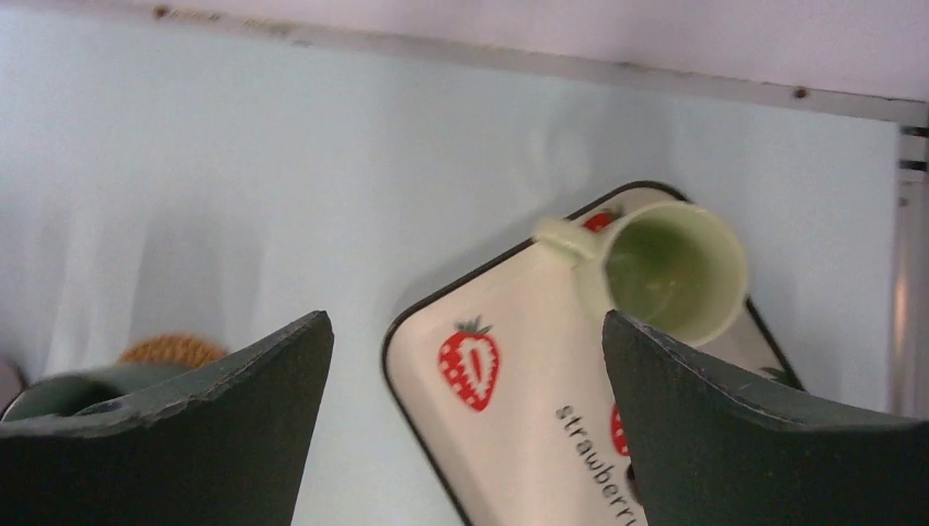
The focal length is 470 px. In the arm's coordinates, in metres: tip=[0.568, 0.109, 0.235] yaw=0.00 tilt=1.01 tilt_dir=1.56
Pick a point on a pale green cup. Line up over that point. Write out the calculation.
Pale green cup: pixel (660, 267)
Going straight down, the gripper lands at: (466, 322)
Gap right in the image ≈ 0.146 m
Gap up in the image ≈ 0.040 m
Image right, in the arm's axes = (cos(yaw), sin(yaw)) = (cos(0.00), sin(0.00)) = (1.000, 0.000)
Image up, in the arm's axes = (-sin(yaw), cos(yaw)) = (0.000, 1.000)
Move = gap right × image right + gap up × image up = 0.146 × (1.000, 0.000) + 0.040 × (0.000, 1.000) = (0.146, 0.040) m
New position = tip + move = (0.568, 0.109) + (0.146, 0.040) = (0.714, 0.149) m
Distance to move = √(0.146² + 0.040²) = 0.151 m
Lined up before the move (within 0.02 m)? 0.151 ≥ 0.02, so no
